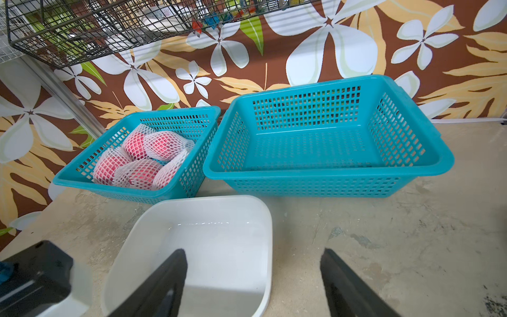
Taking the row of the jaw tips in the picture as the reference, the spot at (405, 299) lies below it.
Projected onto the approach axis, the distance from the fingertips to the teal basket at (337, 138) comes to 34 cm.
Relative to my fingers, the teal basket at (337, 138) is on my right.
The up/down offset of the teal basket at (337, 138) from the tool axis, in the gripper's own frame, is 6 cm down.
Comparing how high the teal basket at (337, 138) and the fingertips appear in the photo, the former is higher.
